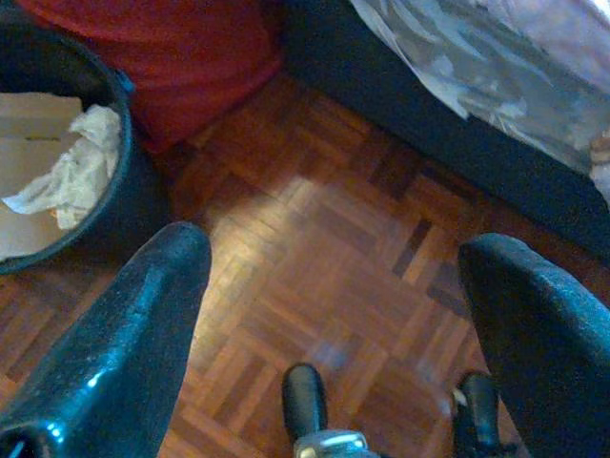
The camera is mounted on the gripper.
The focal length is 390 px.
- Does the spot at pixel (382, 48) appear deeper in the image than the spot at pixel (155, 125)?
- no
- Depth estimate for the spot at pixel (430, 181), please. [inches]
- Close to 29.8 inches.
- Of the two, the spot at pixel (331, 387) and the spot at pixel (541, 304), which one is farther back?
- I think the spot at pixel (331, 387).
